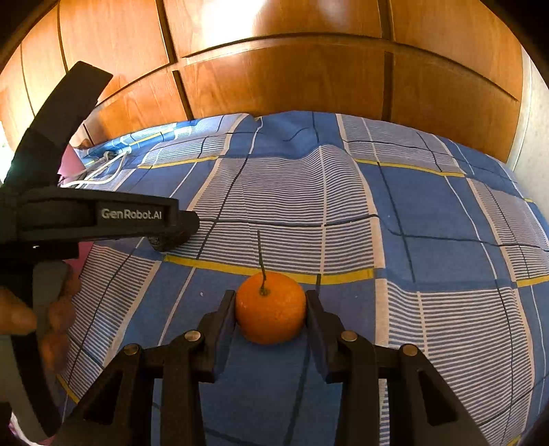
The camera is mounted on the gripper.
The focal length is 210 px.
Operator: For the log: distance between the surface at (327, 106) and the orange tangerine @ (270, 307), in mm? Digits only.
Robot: 361
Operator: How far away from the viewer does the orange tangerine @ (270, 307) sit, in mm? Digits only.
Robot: 96
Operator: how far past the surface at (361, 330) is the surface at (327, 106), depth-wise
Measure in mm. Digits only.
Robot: 210
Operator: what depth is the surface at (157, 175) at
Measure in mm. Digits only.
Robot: 268
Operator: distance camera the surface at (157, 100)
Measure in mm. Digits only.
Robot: 336
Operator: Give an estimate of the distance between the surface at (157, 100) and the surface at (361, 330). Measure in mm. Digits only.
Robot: 516
